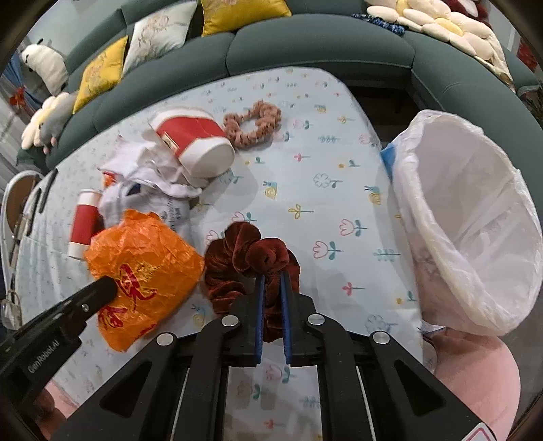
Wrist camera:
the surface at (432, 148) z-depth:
20.9 cm
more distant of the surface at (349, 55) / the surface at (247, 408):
The surface at (349, 55)
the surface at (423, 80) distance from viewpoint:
43.8 cm
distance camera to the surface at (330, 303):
15.2 cm
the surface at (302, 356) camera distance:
6.3 cm
